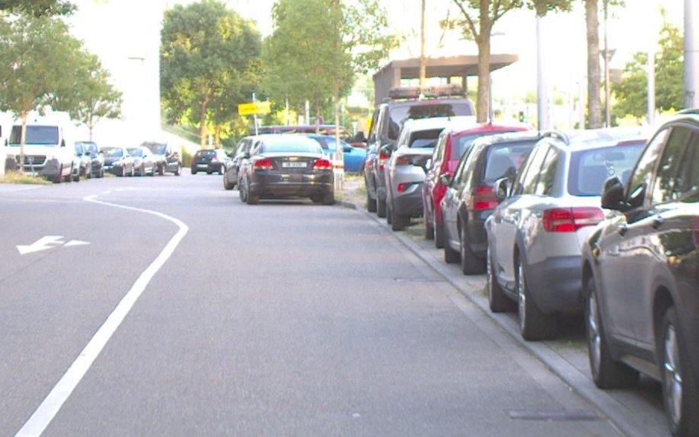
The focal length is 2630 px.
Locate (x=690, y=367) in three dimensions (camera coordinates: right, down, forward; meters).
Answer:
(1.62, 0.70, 12.59)

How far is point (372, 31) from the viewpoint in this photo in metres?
75.6

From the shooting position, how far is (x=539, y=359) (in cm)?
1772

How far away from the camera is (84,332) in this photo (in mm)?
19172

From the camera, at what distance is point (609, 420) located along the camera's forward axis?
14118mm

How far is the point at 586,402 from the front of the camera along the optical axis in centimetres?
1500

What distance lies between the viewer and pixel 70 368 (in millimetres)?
16700

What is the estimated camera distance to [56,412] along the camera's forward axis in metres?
14.3

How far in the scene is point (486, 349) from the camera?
18.3m

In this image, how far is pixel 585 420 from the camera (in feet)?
46.6
